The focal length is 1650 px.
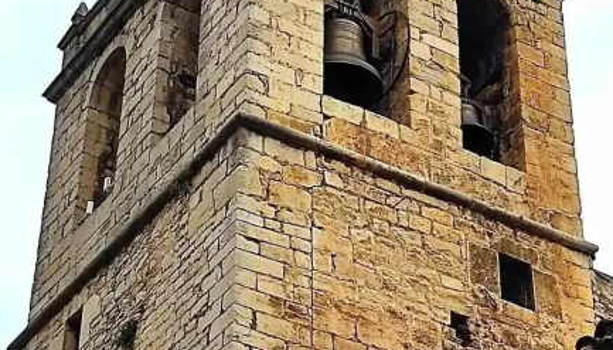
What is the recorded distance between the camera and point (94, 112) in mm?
13951

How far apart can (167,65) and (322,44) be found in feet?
4.95

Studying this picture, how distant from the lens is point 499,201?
1192cm

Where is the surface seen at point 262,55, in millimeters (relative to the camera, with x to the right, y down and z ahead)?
(-303, -824, 11481)

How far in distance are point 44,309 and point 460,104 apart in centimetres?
358

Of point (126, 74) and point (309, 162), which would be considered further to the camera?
point (126, 74)

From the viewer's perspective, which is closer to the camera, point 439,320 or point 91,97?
point 439,320

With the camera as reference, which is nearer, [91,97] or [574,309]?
[574,309]

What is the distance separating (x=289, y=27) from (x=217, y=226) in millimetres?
1825

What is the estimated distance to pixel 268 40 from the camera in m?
11.6

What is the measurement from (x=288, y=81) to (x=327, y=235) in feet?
4.11

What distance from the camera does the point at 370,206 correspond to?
36.8 ft

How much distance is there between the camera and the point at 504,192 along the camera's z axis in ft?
39.4

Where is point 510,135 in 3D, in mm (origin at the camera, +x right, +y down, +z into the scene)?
(1573, -307, 12706)

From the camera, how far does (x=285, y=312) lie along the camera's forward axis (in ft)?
33.8

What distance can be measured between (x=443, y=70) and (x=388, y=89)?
46 cm

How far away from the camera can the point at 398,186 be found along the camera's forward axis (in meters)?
11.5

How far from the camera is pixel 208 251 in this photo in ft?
35.1

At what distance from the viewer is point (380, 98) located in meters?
12.5

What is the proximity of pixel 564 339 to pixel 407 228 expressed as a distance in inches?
54.0

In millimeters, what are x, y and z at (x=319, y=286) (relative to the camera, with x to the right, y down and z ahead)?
(81, 716, 10569)
